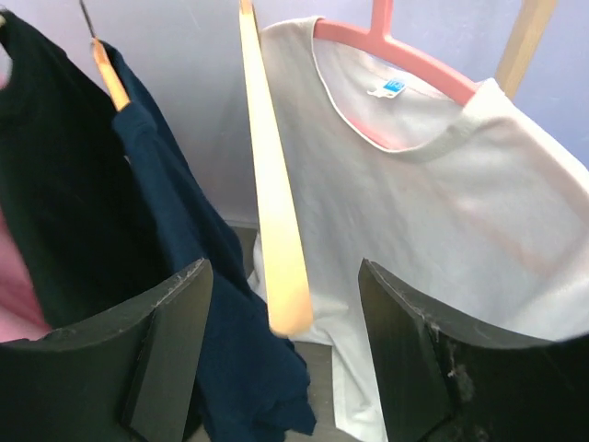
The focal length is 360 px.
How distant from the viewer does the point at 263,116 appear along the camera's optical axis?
0.221m

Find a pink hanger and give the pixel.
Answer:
(405, 64)

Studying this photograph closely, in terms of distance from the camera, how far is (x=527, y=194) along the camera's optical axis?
0.763 feet

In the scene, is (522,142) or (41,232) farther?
(41,232)

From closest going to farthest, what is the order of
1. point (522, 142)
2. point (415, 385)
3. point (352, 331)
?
point (415, 385)
point (522, 142)
point (352, 331)

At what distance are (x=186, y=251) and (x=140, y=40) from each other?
1.487 ft

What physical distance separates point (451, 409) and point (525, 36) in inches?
14.55

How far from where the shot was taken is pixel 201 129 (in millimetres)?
668

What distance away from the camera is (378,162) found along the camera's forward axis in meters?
0.348

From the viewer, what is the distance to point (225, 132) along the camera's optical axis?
66.0 centimetres

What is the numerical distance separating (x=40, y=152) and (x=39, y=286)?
0.352 feet

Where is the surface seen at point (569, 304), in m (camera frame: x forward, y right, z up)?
(0.218, 0.171, -0.048)

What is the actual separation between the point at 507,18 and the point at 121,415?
54.3 cm

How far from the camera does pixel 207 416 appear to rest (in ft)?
1.138

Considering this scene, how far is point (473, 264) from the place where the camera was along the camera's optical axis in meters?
0.307

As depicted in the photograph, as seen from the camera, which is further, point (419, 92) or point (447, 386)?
point (419, 92)

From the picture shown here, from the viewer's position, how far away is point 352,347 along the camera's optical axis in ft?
1.961

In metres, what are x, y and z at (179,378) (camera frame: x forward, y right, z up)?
(0.108, -0.033, -0.046)
